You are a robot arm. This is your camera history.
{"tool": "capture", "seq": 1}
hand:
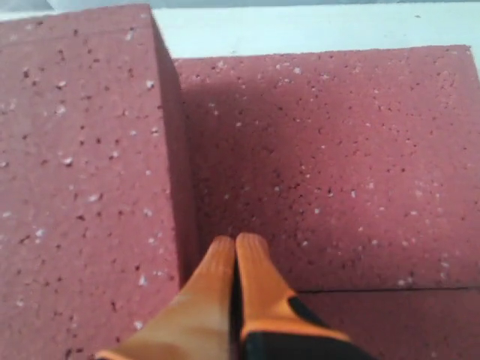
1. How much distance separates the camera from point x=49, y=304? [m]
0.103 m
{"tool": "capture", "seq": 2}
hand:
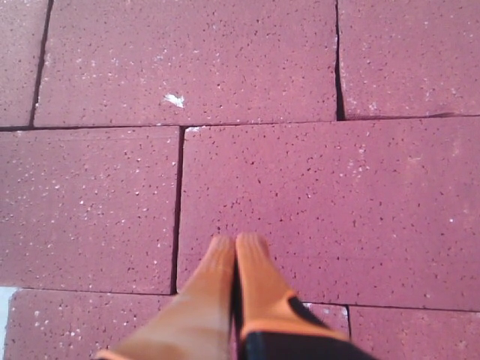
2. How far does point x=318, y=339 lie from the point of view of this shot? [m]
0.065 m
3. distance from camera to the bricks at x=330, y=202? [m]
0.243 m
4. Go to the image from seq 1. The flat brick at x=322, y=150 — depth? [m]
0.167 m
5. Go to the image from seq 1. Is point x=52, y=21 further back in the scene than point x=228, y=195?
No
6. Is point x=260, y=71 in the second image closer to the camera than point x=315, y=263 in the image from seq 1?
No
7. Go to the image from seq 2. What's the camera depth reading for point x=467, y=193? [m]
0.230 m
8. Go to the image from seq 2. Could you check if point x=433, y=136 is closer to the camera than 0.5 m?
Yes
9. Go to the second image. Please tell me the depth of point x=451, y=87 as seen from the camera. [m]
0.245 m
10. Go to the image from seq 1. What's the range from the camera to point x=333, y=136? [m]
0.169 m
